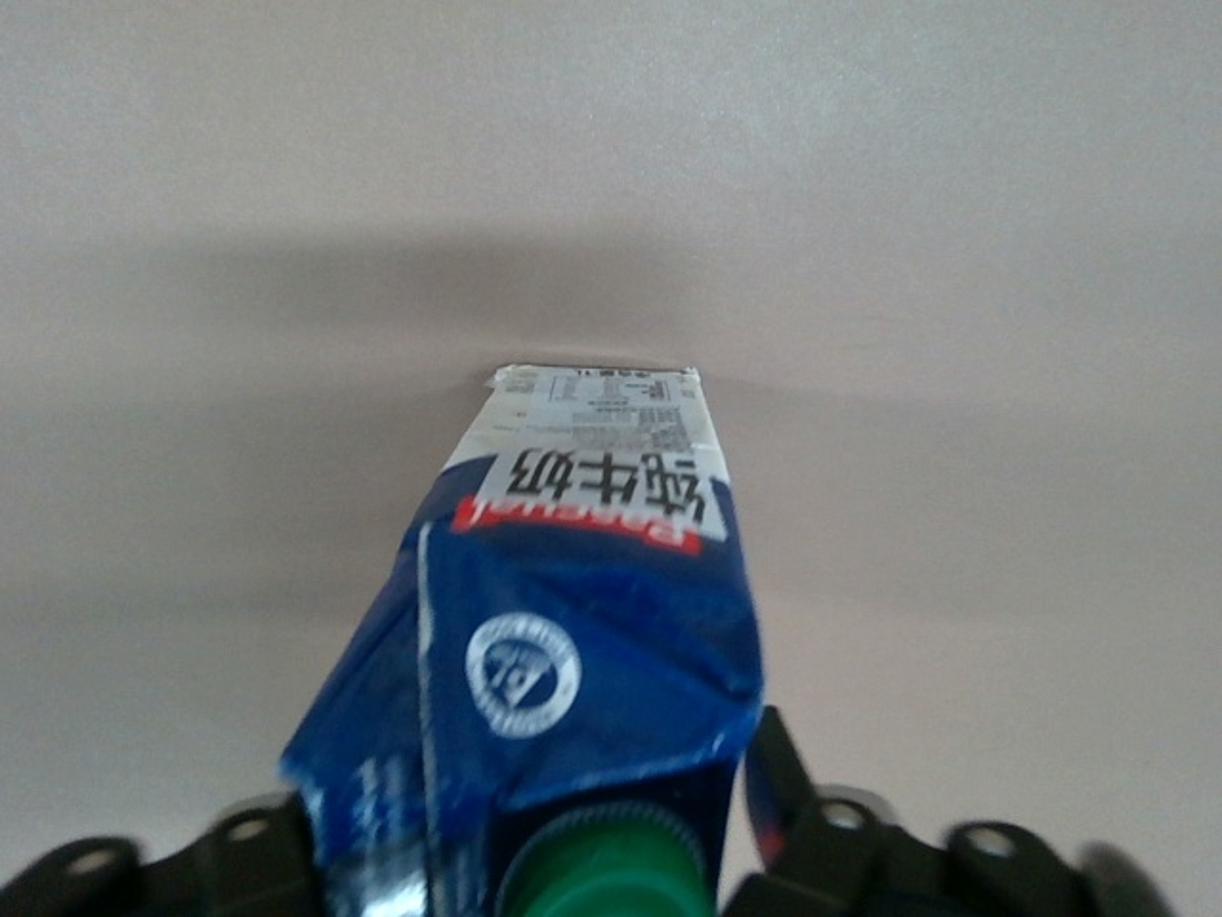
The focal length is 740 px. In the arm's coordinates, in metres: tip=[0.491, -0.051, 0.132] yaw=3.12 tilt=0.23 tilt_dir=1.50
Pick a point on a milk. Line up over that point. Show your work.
Milk: at (575, 614)
Where the gripper would land: (587, 500)
Offset right in the image: about 0.006 m
Offset up in the image: about 0.050 m (measured parallel to the ground, though from here the point appears below the landing spot)
Image right, in the arm's axes = (cos(yaw), sin(yaw)) = (cos(3.12), sin(3.12)) = (-1.000, 0.022)
Image up, in the arm's axes = (-sin(yaw), cos(yaw)) = (-0.022, -1.000)
Move = offset right * image right + offset up * image up = 0.006 * (-1.000, 0.022) + 0.050 * (-0.022, -1.000) = (-0.007, -0.050) m
New position = tip + move = (0.491, -0.051) + (-0.007, -0.050) = (0.484, -0.101) m
Distance to move = sqrt((-0.007)^2 + (-0.050)^2) = 0.050 m
Lined up before the move (within 0.02 m)? 0.050 >= 0.02, so no
